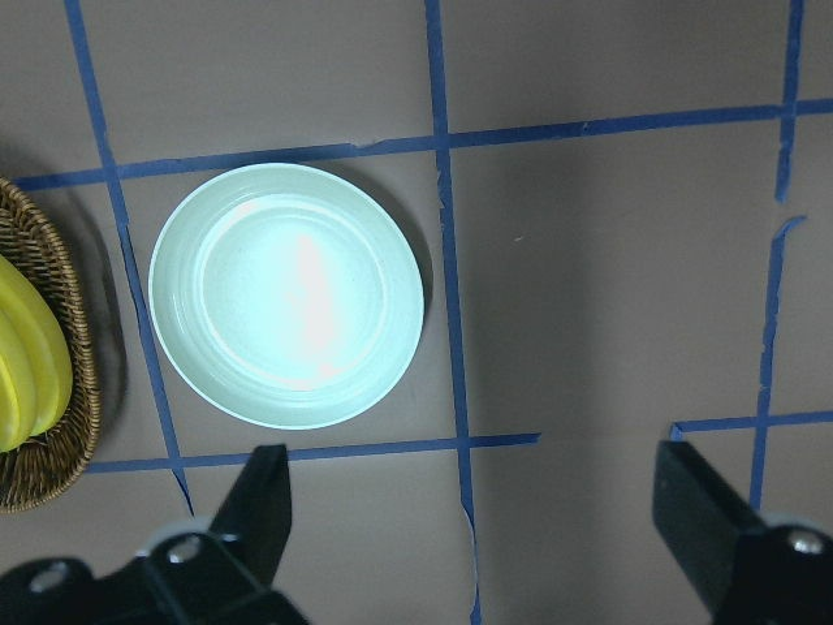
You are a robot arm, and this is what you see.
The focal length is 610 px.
Q: How far off are the gripper fingertips from the plate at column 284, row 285 (cm)? Round it. Digits only.
A: 32
